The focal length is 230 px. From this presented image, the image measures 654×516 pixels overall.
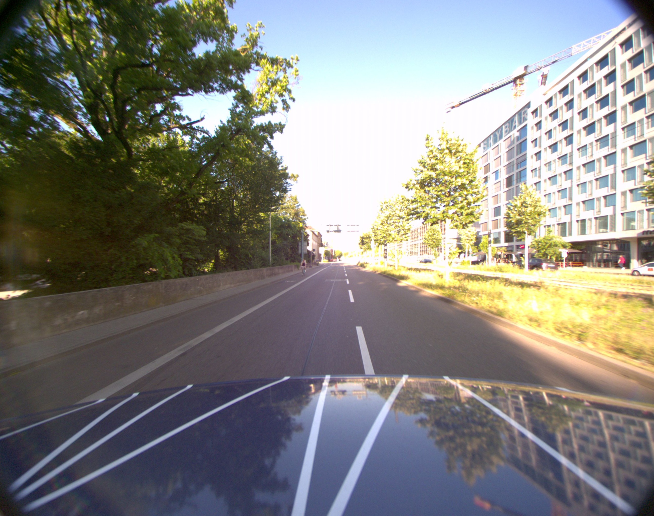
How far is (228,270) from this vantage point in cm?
1391

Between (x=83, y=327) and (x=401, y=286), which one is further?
(x=401, y=286)

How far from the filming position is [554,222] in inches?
1566

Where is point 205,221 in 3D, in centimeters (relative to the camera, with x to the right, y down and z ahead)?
(-802, -252, 1499)

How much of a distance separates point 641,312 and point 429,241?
36589 millimetres

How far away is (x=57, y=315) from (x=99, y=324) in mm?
908

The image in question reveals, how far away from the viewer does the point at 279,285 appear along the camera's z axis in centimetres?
1476

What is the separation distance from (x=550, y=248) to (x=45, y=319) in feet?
154

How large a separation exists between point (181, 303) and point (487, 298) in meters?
10.5

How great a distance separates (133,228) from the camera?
733 centimetres

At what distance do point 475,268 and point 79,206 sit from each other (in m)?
29.0

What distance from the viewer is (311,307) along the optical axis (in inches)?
312

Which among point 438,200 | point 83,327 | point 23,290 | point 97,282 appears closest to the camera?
point 83,327

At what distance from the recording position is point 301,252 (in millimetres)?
36605

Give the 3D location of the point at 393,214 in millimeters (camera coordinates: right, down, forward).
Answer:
(5675, -4018, 19926)

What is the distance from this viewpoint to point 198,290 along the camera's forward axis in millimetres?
9109

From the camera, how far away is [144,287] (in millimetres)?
6904

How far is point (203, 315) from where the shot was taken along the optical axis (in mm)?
7153

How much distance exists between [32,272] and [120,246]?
188 centimetres

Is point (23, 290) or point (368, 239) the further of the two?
point (368, 239)

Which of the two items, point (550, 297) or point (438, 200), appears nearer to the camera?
point (550, 297)

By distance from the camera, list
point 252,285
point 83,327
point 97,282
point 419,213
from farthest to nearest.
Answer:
1. point 252,285
2. point 419,213
3. point 97,282
4. point 83,327

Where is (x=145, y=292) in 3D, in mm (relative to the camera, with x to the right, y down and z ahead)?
(-5280, 925, 6653)
